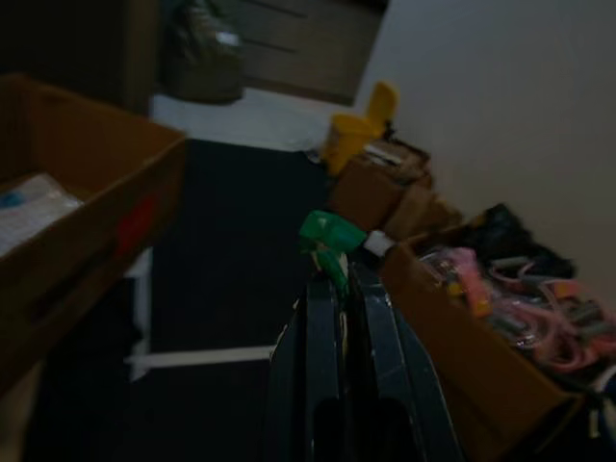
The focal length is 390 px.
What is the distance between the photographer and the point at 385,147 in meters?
1.39

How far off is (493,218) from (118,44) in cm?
101.8

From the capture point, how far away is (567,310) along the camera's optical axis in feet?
2.83

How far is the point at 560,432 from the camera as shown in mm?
779

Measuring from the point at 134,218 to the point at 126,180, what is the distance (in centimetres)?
8.1

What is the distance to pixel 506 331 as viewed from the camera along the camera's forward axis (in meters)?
0.81

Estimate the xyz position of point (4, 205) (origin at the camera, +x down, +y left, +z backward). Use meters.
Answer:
(-0.033, 0.420, -0.531)

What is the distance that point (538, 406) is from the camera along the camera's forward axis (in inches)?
29.53

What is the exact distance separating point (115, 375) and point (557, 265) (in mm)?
1091

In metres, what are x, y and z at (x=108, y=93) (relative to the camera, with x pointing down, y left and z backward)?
(-0.308, 0.461, -0.881)

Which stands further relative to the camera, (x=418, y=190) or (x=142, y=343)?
(x=418, y=190)

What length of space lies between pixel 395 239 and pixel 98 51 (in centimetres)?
95.8

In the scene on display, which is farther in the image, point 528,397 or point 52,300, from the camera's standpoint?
point 528,397

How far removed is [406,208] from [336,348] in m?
1.26

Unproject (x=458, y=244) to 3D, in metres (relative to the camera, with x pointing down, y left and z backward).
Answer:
(0.042, -0.406, -1.082)

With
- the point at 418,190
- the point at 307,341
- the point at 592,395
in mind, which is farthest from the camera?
the point at 418,190

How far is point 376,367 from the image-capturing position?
69mm

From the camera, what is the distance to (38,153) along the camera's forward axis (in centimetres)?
66.9

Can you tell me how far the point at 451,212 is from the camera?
1282 millimetres

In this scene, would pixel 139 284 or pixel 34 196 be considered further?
pixel 139 284

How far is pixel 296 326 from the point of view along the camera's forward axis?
0.08m

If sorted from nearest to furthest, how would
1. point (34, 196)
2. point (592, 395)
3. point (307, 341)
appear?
point (307, 341), point (34, 196), point (592, 395)

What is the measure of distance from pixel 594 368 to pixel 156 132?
3.178 feet
